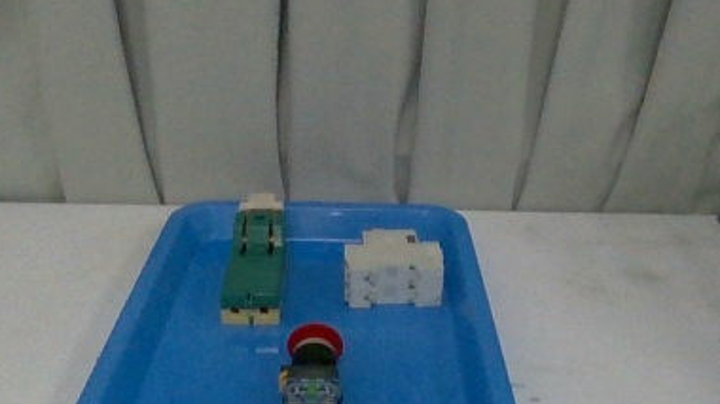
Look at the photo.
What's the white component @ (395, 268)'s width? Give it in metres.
0.074 m
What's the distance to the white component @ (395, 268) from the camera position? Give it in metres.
0.580 m
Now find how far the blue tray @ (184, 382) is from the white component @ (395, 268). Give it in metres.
0.178 m
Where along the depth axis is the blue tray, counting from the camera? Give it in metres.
0.514 m
